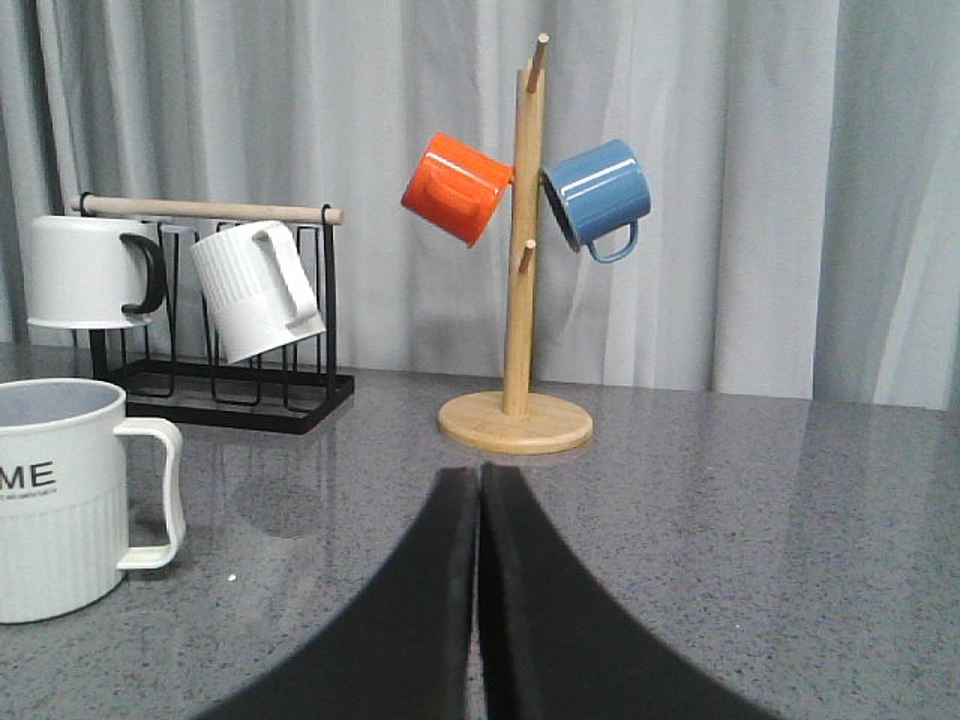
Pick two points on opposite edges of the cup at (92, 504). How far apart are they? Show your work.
Real span ≈ 11.0 cm
Opposite edges: (92, 380), (92, 603)
Apparent span = 603 − 380 = 223 px
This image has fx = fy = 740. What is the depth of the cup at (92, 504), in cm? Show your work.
Depth = focal length × real span ÷ apparent span = 740 × 11.0 ÷ 223 = 36.5 cm
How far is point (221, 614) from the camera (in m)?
0.353
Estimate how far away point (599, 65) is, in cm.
69.2
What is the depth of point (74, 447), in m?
0.335
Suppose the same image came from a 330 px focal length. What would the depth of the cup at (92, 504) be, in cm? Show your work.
Depth = focal length × real span ÷ apparent span = 330 × 11.0 ÷ 223 = 16.3 cm
